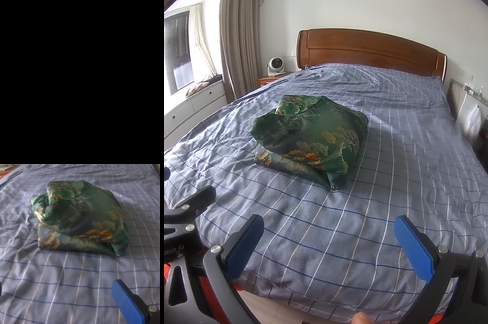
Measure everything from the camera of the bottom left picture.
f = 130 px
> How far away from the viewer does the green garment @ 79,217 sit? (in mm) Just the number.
314
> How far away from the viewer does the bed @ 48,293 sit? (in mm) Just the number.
289
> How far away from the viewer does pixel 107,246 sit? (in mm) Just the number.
383
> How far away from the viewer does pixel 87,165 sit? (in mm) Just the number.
1184
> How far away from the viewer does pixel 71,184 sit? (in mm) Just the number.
421
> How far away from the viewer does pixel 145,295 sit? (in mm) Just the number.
289
